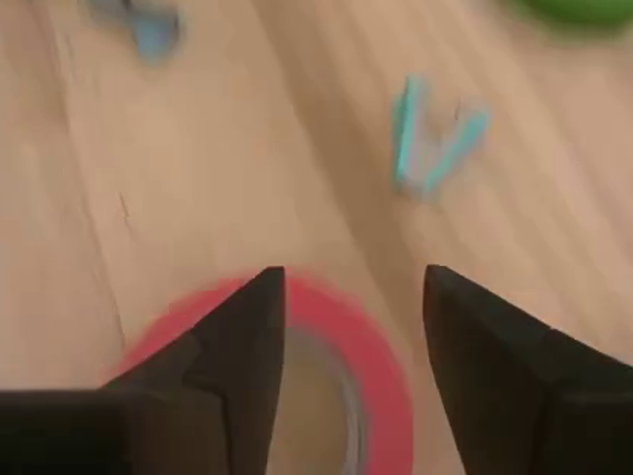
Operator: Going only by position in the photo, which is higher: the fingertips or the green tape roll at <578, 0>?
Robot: the green tape roll at <578, 0>
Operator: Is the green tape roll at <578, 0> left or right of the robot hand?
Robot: right
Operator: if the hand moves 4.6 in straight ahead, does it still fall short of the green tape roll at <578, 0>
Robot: yes
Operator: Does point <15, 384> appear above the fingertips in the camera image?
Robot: no
